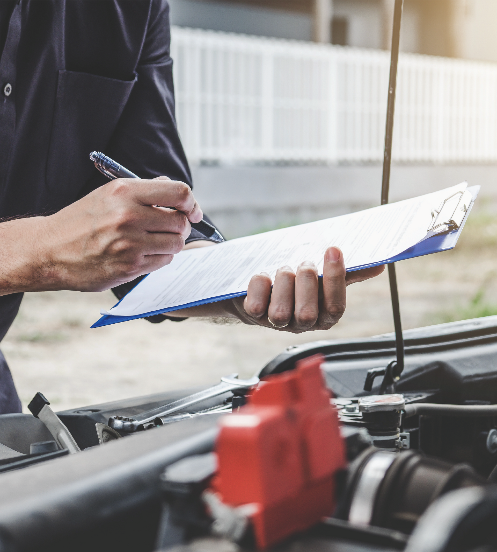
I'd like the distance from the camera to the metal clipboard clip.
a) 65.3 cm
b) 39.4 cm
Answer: a
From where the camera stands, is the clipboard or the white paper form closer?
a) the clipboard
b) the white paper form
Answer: a
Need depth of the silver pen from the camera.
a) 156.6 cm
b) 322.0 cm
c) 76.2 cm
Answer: c
